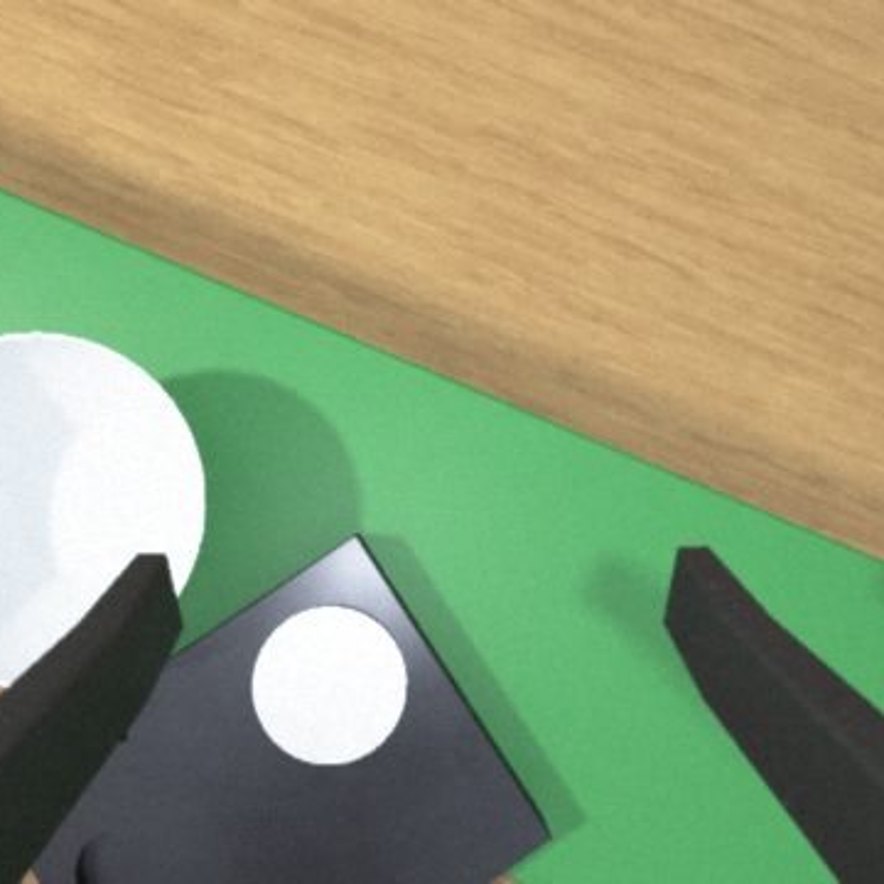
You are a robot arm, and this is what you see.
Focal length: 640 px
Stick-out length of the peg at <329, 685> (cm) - 0.7 cm
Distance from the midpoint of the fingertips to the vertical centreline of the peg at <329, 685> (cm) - 4.9 cm
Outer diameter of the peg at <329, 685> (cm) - 4.7 cm
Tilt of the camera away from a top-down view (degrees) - 6 deg
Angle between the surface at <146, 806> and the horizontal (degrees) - 0 deg
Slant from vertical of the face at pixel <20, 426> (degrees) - 38 deg
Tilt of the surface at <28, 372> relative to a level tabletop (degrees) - 61 deg
